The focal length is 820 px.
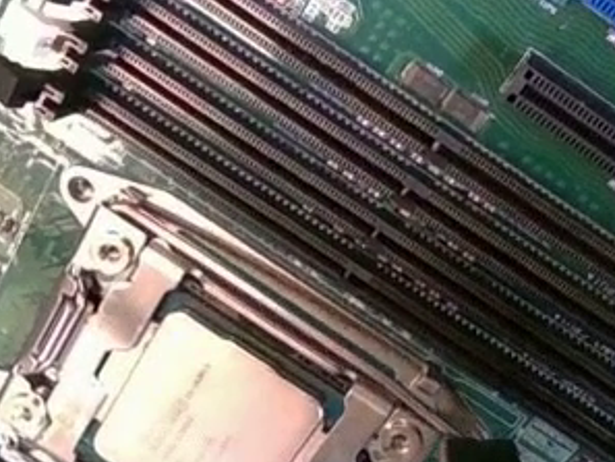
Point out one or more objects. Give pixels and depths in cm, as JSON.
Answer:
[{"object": "cpu", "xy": [201, 419], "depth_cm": 17.2}]

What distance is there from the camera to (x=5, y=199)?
0.578 ft

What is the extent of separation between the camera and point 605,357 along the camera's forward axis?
152mm

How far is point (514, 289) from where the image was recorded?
0.500ft

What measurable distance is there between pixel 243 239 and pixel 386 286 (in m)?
0.030

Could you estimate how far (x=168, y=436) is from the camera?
0.175 metres

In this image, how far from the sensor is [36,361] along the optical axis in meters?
0.181

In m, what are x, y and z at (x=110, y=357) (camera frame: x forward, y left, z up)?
(0.175, 0.040, -0.026)

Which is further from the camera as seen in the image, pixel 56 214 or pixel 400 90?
pixel 56 214

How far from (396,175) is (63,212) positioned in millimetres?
71

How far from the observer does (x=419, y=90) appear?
0.479ft

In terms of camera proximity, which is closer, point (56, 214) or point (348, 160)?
point (348, 160)

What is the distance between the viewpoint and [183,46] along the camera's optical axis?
0.151 meters

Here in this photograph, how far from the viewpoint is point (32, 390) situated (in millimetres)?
185

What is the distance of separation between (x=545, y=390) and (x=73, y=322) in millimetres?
98

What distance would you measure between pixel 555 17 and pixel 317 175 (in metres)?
0.051

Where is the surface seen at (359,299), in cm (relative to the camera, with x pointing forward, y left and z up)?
(16.1, -1.0, -1.4)
